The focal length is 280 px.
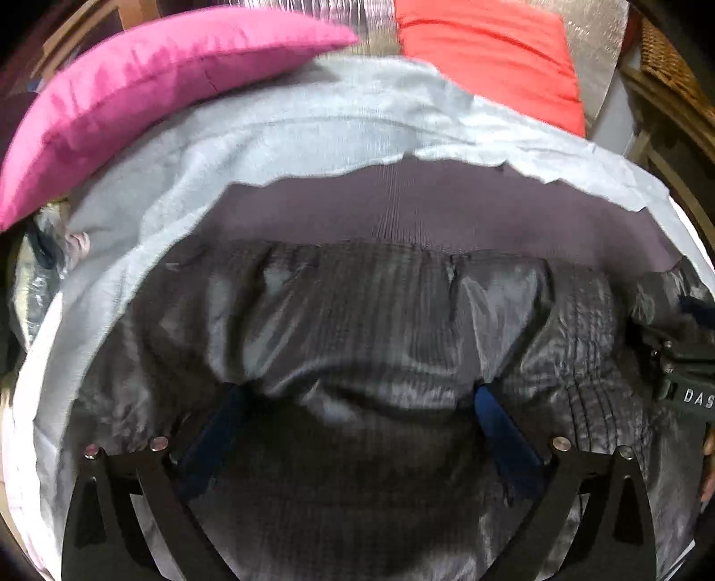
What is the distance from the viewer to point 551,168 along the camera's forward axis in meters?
0.201

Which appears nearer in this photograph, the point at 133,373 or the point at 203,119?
the point at 133,373

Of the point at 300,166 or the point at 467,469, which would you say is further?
the point at 300,166

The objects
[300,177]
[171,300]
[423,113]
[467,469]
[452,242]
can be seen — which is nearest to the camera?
[467,469]

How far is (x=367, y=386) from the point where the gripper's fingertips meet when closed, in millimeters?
26

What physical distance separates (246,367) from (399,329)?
0.066 meters

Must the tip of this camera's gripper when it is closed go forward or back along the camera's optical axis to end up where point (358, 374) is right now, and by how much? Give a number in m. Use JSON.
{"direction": "back", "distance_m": 0.026}

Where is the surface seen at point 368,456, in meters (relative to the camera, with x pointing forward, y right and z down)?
(0.096, 0.005, 0.058)

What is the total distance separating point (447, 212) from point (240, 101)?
18.9cm

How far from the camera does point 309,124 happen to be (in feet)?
0.564

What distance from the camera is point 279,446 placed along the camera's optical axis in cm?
10.1

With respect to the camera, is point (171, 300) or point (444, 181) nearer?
point (171, 300)

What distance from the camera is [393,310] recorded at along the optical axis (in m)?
0.110

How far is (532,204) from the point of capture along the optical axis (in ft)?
0.492

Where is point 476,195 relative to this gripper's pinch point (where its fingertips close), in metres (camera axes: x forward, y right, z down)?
(0.020, 0.076, -0.106)

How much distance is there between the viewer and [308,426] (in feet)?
0.344

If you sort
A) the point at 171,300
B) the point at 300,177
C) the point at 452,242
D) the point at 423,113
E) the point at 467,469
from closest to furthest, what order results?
the point at 467,469
the point at 171,300
the point at 452,242
the point at 300,177
the point at 423,113

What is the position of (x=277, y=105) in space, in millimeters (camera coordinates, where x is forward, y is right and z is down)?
(169, -63, -162)

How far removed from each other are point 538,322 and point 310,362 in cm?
10.0

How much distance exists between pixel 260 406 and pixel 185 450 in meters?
0.049

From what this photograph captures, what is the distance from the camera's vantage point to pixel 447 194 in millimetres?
152

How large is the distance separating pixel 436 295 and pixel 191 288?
111 mm

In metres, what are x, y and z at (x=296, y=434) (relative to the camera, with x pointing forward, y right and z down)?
(0.103, -0.024, 0.052)

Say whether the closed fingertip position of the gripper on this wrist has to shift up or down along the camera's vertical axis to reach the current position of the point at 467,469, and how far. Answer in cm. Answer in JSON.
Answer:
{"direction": "down", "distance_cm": 2.9}

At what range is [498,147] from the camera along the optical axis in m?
0.213

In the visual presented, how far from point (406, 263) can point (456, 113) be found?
0.218m

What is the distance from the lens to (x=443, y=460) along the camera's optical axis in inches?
3.68
